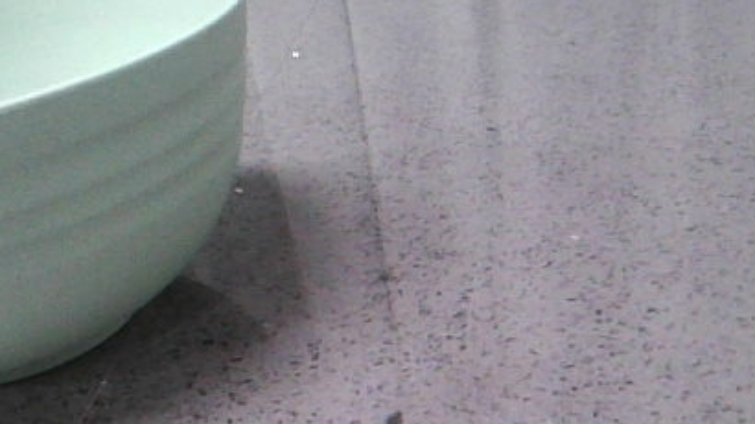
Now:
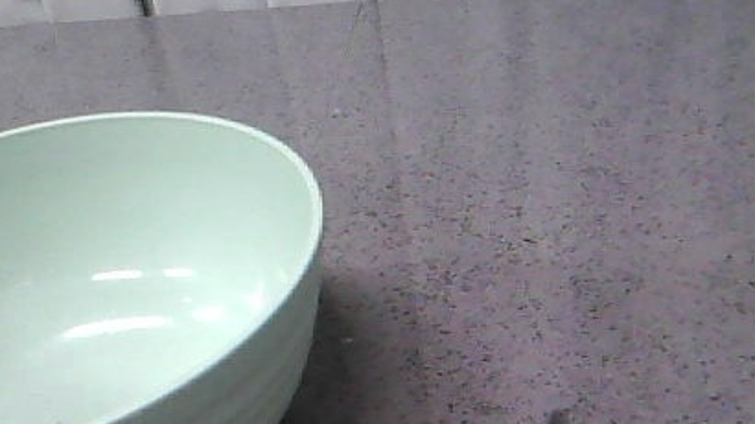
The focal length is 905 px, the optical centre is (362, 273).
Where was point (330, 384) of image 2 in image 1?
[272, 247]
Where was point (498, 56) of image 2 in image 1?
[462, 8]
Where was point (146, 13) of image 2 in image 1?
hidden
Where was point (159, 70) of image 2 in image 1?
hidden
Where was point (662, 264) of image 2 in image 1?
[631, 136]
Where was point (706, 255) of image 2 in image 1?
[678, 126]
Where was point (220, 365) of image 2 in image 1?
[108, 79]
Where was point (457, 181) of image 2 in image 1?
[417, 93]
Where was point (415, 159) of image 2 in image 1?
[374, 82]
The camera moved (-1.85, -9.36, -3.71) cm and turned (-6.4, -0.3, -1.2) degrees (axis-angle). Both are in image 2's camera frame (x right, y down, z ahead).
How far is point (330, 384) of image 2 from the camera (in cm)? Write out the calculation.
In image 1: (272, 247)
Lens distortion: small
With the camera's turn undone = (272, 247) rotated by (6.4, 0.3, 1.2) degrees = (278, 143)
Disparity in y = 143 - 384 = -241 px
Pixels from centre = 143 - 273 = -130 px
Depth = (focal length · move down - pixels from centre · move ahead) / disparity = (905 · (-9.36) - (-130) · (-3.71)) / (-241) = (-8470.8 - 482.3) / (-241) = -8953.1 / (-241) = 37.1 cm
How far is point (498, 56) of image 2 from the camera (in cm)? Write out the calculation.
In image 1: (462, 8)
Lens distortion: small
With the camera's turn undone = (462, 8) rotated by (6.4, 0.3, 1.2) degrees = (478, -104)
Disparity in y = -104 - 56 = -160 px
Pixels from centre = -104 - 273 = -377 px
Depth = (focal length · move down - pixels from centre · move ahead) / disparity = (905 · (-9.36) - (-377) · (-3.71)) / (-160) = (-8470.8 - 1398.67) / (-160) = -9869.47 / (-160) = 61.7 cm
